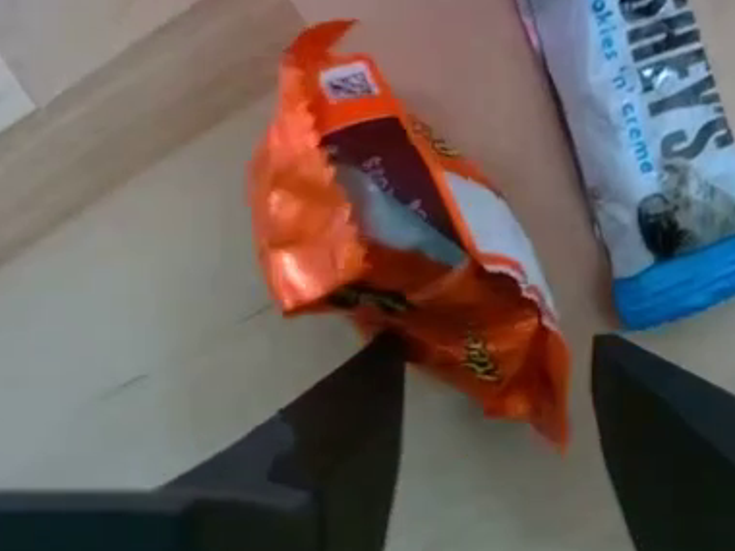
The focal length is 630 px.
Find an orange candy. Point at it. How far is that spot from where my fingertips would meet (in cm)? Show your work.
Where the fingertips would meet: at (500, 360), depth ≈ 11.0 cm
Orange candy: at (399, 246), depth ≈ 8.8 cm
Ahead = object depth - fingertip depth = 8.8 - 11.0 = -2.2 cm
Right of the fingertips ≈ -1.6 cm
Down from the fingertips ≈ -2.0 cm
Total distance = sqrt(ahead^2 + right^2 + down^2) = sqrt((-2.2)^2 + (-1.6)^2 + (-2.0)^2) = 3.4 cm
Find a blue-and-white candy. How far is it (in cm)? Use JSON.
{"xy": [641, 111], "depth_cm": 11.3}
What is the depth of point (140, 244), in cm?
12.1
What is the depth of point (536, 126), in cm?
12.1
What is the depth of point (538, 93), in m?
0.121
